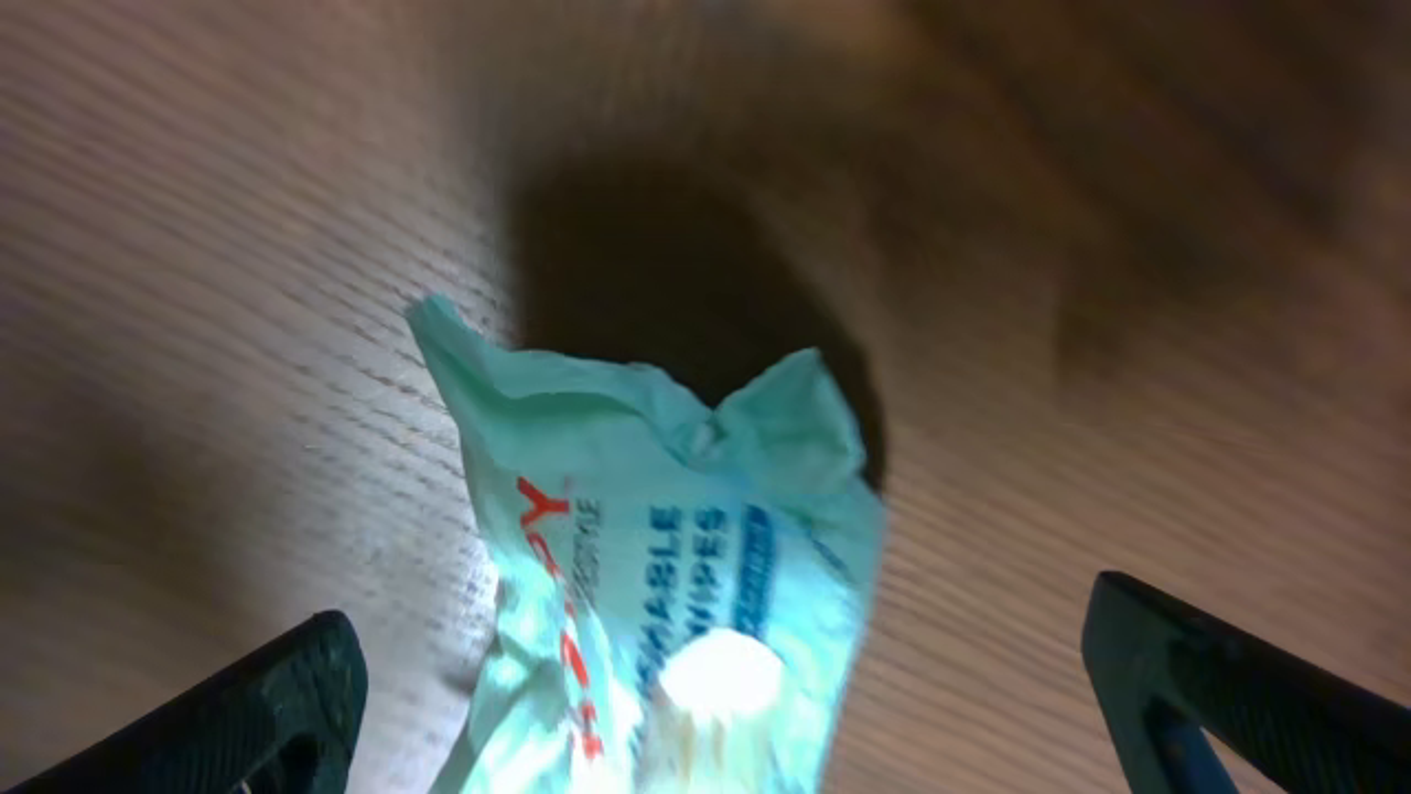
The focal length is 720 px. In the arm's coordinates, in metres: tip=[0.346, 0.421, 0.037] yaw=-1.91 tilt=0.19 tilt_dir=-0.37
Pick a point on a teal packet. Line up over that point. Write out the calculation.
Teal packet: at (684, 519)
Where the gripper would land: (697, 622)
Gap right in the picture ≈ -0.002 m
Gap up in the picture ≈ 0.015 m
Picture right, in the arm's axes = (cos(yaw), sin(yaw)) = (cos(-1.91), sin(-1.91)) = (-0.333, -0.943)
Picture up, in the arm's axes = (-sin(yaw), cos(yaw)) = (0.943, -0.333)
Move = gap right × picture right + gap up × picture up = -0.002 × (-0.333, -0.943) + 0.015 × (0.943, -0.333) = (0.015, -0.003) m
Target = tip + move = (0.346, 0.421) + (0.015, -0.003) = (0.361, 0.418) m
Length of the move = √(0.015² + (-0.003)²) = 0.015 m
Lined up before the move (within 0.02 m)? 0.015 < 0.02, so yes
